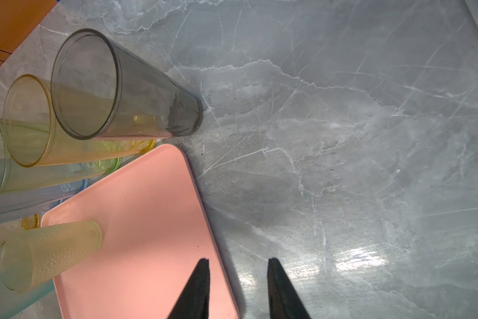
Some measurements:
Q: How far must the end effector travel sideways and vertically to aim directly at the frosted tumbler located at 116,99 in centimetres? No need to be exact. Don't use digits.
A: left ten centimetres / up six centimetres
Q: Given the gripper's current pointing direction, how far ahead of the fingertips is the frosted tumbler located at 116,99 in centimetres? No need to be exact. Don't use digits.
A: nine centimetres
Q: How far is the salmon-pink tray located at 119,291 from the fingertips, broken down into sideways, up-down and forward-back in centimetres? No need to be exact. Don't use digits.
A: left twenty-two centimetres / down twenty-six centimetres / forward fourteen centimetres
